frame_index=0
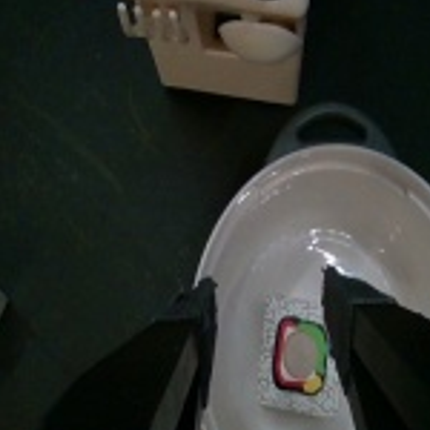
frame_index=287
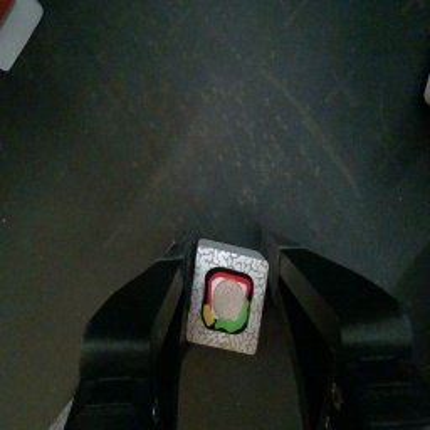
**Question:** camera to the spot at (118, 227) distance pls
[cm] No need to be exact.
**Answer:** 16

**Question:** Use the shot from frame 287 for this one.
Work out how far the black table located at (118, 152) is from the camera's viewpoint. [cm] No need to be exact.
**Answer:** 16

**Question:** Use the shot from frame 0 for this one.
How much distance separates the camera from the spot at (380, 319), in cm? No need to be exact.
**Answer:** 10

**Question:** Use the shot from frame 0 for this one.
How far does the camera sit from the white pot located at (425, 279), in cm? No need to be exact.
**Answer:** 20

